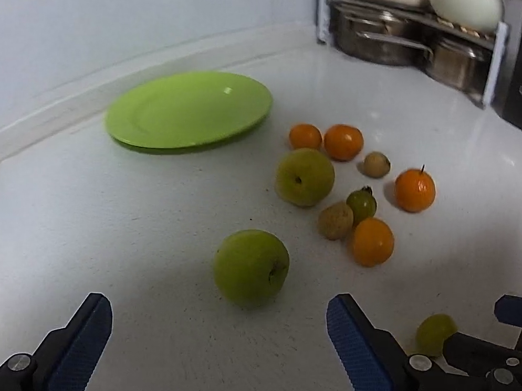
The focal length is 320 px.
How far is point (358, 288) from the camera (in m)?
0.216
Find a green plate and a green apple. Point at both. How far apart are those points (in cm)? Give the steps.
Green plate: pixel (200, 107), depth ~ 42.8 cm
Green apple: pixel (250, 261), depth ~ 19.0 cm
Offset across the image ~ 17.9 cm
Depth offset = 42.8 - 19.0 = 23.8 cm
Total distance = sqrt(offset across the image**2 + depth offset**2) = sqrt(17.9**2 + 23.8**2) = 29.8 cm
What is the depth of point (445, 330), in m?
0.156
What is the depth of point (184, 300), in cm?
22.3
